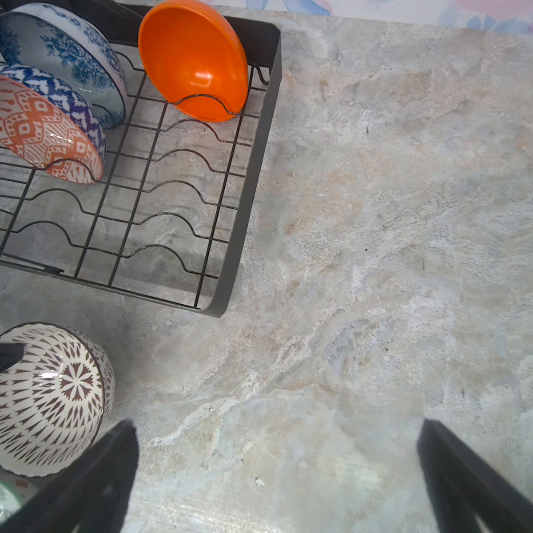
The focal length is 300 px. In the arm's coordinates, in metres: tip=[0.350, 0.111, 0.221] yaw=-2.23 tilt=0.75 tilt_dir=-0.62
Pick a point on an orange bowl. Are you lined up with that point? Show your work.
Orange bowl: at (190, 47)
Going straight down, the gripper lands at: (284, 383)
Offset right in the image ~ -0.092 m
Offset up in the image ~ 0.308 m
Image right, in the arm's axes = (cos(yaw), sin(yaw)) = (cos(-2.23), sin(-2.23)) = (-0.612, -0.790)
Image up, in the arm's axes = (-sin(yaw), cos(yaw)) = (0.790, -0.612)
Move = offset right * image right + offset up * image up = -0.092 * (-0.612, -0.790) + 0.308 * (0.790, -0.612) = (0.300, -0.116) m
Goal = tip + move = (0.350, 0.111) + (0.300, -0.116) = (0.650, -0.005) m
Length of the move = sqrt(0.300**2 + (-0.116)**2) = 0.322 m
Lined up (within 0.02 m)? 0.322 >= 0.02, so no
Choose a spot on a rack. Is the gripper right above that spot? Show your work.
Rack: at (143, 234)
Going straight down, the gripper lands at: (284, 383)
Offset right in the image ~ -0.156 m
Offset up in the image ~ 0.147 m
Image right, in the arm's axes = (cos(yaw), sin(yaw)) = (cos(-2.23), sin(-2.23)) = (-0.612, -0.790)
Image up, in the arm's axes = (-sin(yaw), cos(yaw)) = (0.790, -0.612)
Move = offset right * image right + offset up * image up = -0.156 * (-0.612, -0.790) + 0.147 * (0.790, -0.612) = (0.212, 0.033) m
Goal = tip + move = (0.350, 0.111) + (0.212, 0.033) = (0.562, 0.144) m
Length of the move = sqrt(0.212**2 + 0.033**2) = 0.215 m
Lined up (within 0.02 m)? 0.215 >= 0.02, so no
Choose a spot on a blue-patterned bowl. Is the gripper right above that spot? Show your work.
Blue-patterned bowl: at (42, 36)
Going straight down, the gripper lands at: (284, 383)
Offset right in the image ~ -0.246 m
Offset up in the image ~ 0.323 m
Image right, in the arm's axes = (cos(yaw), sin(yaw)) = (cos(-2.23), sin(-2.23)) = (-0.612, -0.790)
Image up, in the arm's axes = (-sin(yaw), cos(yaw)) = (0.790, -0.612)
Move = offset right * image right + offset up * image up = -0.246 * (-0.612, -0.790) + 0.323 * (0.790, -0.612) = (0.406, -0.003) m
Goal = tip + move = (0.350, 0.111) + (0.406, -0.003) = (0.756, 0.108) m
Length of the move = sqrt(0.406**2 + (-0.003)**2) = 0.406 m
Lined up (within 0.02 m)? 0.406 >= 0.02, so no
